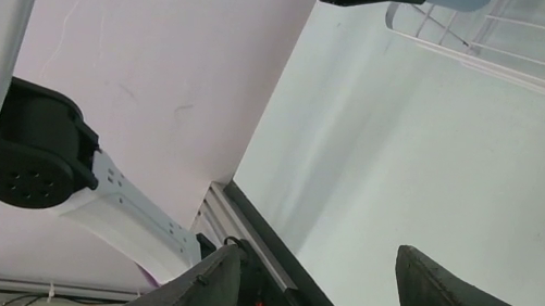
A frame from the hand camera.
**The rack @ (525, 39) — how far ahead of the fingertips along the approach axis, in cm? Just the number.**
29.8

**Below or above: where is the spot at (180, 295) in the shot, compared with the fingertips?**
below

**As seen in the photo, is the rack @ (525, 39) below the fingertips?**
no

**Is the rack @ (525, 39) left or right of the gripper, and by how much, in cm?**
right by 20.5

